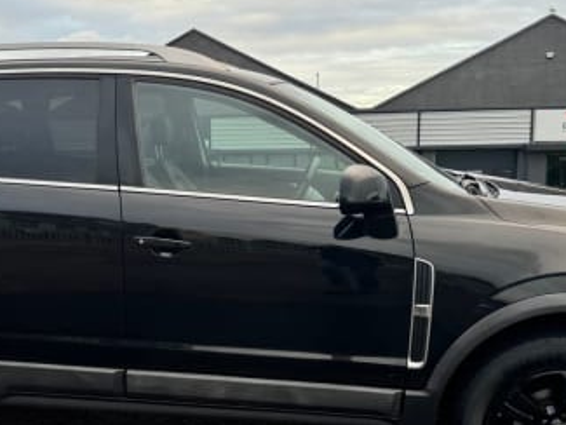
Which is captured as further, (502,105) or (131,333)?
(502,105)

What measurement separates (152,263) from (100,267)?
0.75 feet

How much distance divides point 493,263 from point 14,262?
6.42ft

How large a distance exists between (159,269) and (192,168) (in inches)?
18.3

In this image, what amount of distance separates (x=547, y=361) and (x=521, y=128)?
34.8 metres

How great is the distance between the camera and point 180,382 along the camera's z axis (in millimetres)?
3195

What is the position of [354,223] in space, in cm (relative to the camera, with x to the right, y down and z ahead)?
(28, 5, 309)

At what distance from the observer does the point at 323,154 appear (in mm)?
3262

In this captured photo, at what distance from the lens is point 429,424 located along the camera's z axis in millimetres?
3173

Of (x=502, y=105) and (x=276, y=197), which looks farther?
(x=502, y=105)

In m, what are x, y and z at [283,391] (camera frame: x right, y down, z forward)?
(0.00, 0.74, 3.16)

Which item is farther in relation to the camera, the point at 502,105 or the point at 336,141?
the point at 502,105

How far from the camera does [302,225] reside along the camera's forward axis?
3095 millimetres

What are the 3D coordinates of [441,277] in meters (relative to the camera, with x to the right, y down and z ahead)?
(0.61, 0.26, 3.07)

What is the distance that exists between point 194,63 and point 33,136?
30.6 inches

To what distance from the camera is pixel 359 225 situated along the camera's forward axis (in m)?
3.08

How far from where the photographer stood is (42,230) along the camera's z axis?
3183mm

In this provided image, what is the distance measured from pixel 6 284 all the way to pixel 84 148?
0.67 m

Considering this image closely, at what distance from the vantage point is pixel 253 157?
3.44 m

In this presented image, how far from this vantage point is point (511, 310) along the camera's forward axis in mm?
3041

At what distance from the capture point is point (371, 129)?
12.1 ft
